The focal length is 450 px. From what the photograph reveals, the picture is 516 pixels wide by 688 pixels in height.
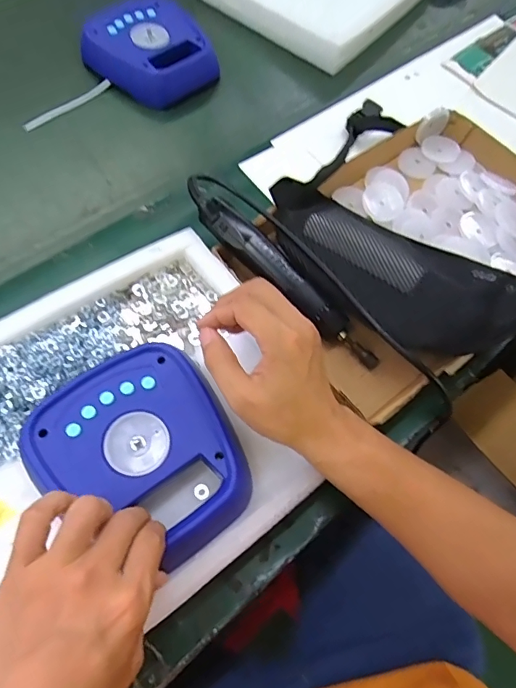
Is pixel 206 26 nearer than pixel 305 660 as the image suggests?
No

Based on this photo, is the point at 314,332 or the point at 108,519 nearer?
the point at 108,519

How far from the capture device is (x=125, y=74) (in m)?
0.618

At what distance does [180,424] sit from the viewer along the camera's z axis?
38.3 centimetres

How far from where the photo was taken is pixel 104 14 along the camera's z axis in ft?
2.115

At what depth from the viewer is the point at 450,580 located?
38.3 cm

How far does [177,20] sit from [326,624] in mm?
829

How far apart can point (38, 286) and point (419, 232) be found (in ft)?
1.468

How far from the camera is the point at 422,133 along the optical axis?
0.625 metres

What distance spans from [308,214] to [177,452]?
1.008ft

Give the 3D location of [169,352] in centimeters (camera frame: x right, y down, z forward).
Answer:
(-7.9, 0.8, 40.6)

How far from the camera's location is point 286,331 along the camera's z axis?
343 millimetres

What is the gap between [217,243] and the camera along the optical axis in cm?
49.6

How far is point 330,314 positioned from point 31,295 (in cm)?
31.9

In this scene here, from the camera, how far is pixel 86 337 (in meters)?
0.439

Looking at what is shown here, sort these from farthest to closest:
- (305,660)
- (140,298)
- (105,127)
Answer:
(105,127), (305,660), (140,298)

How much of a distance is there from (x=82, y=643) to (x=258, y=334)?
222 millimetres

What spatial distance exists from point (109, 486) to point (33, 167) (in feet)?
1.380

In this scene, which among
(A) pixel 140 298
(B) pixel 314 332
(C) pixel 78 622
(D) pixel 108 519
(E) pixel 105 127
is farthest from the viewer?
(E) pixel 105 127

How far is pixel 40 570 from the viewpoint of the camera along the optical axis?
265 mm

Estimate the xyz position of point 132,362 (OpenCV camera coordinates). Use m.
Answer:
(-0.111, 0.017, 0.402)

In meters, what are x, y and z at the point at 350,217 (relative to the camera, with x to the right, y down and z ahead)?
(0.108, -0.149, 0.533)

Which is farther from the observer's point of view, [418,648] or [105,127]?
[105,127]
